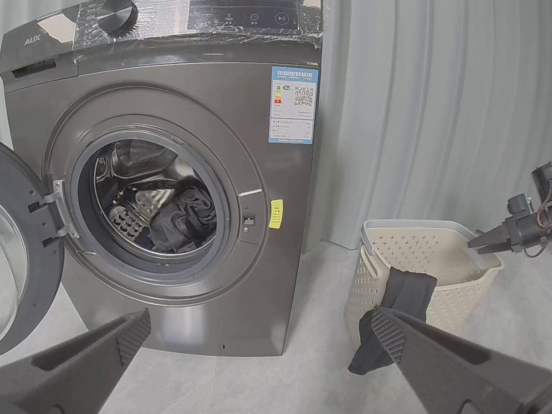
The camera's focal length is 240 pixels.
### How much is the width of the blue-and-white label? (in inches)
Best guess: 2.6 inches.

### Next: the blue-and-white label or the small yellow sticker, which is closer to the camera?
Closer: the blue-and-white label

### What is the longest measurement of the blue-and-white label? (in inches)
About 4.3 inches, I think.

### What depth does the camera see the washing machine at? (in inches)
Looks like 17.6 inches.

